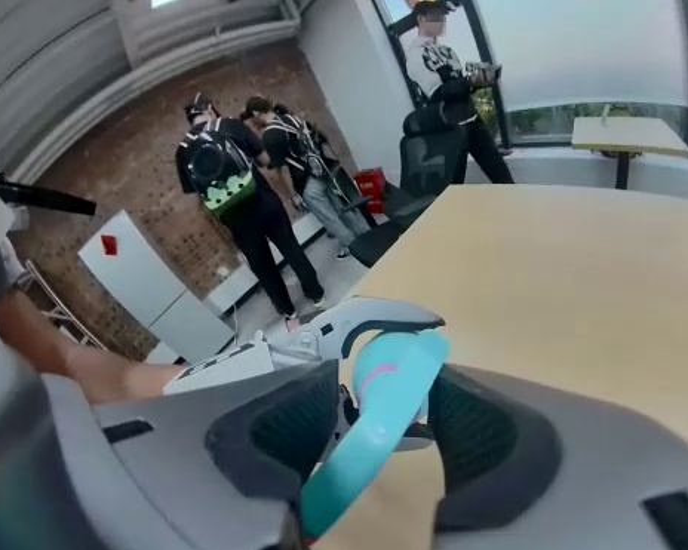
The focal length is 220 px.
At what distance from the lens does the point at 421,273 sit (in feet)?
1.655

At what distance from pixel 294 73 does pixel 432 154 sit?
96.09 inches

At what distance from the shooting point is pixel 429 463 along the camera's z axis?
24.5 centimetres

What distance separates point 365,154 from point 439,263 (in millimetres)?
2889

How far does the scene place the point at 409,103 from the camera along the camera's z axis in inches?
80.20

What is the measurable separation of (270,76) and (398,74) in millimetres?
1526

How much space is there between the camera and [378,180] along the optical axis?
7.950ft

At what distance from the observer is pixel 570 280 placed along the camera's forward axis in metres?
0.284

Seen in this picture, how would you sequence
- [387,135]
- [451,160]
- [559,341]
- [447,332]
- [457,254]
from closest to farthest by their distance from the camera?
[559,341] → [447,332] → [457,254] → [451,160] → [387,135]

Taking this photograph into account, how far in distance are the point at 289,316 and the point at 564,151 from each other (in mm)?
2845

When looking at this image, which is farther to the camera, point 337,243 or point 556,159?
point 337,243

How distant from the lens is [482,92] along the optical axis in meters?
1.445

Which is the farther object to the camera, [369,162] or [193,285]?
[369,162]

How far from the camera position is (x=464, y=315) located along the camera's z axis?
37.1 cm

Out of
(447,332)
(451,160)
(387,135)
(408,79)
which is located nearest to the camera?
(447,332)

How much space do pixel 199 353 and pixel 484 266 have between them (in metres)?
2.491

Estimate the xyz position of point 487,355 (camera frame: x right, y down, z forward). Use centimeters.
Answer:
(22.0, 13.2, 30.1)

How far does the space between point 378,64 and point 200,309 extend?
3003 mm

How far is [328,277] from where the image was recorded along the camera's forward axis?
2.249m

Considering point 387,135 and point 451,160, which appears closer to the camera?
point 451,160

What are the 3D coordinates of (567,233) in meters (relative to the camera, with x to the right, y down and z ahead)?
(0.486, -0.084, 0.341)

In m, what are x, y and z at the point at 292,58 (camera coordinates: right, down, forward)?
(-0.779, -2.711, 2.153)

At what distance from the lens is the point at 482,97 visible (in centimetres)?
147.7
